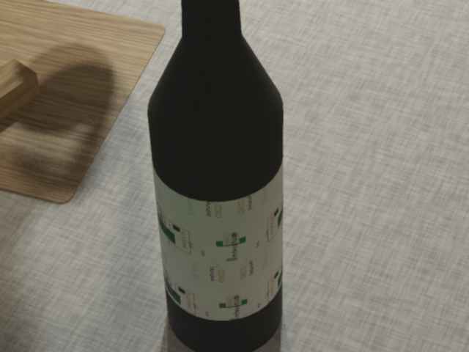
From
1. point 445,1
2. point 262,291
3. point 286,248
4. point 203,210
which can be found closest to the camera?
point 203,210

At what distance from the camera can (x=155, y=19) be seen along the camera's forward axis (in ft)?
3.489

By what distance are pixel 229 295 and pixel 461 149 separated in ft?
0.840

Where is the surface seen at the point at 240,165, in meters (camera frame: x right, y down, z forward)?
(0.003, -0.006, 0.706)

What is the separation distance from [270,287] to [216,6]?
0.719 feet

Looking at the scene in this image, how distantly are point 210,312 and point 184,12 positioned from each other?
21.6 cm

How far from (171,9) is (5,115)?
175 millimetres

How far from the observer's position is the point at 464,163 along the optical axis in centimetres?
94.5

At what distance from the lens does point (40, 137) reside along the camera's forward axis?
3.189 ft

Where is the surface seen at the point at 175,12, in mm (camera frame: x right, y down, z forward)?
(-49, -135, 1069)

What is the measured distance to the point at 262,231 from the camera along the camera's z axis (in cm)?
75.7

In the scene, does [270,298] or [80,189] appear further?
[80,189]

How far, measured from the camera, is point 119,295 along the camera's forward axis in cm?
87.0

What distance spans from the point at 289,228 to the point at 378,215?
0.208ft

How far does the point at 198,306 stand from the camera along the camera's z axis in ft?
2.618

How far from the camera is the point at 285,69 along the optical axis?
1018 millimetres

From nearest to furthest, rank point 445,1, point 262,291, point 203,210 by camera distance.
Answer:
point 203,210 → point 262,291 → point 445,1

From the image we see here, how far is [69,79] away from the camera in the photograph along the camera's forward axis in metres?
1.015

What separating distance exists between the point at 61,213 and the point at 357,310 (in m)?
0.224

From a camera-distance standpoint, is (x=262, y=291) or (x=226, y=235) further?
(x=262, y=291)

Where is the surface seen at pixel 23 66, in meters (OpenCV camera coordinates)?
(-0.162, -0.084, 0.995)

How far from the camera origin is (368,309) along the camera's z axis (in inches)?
33.75
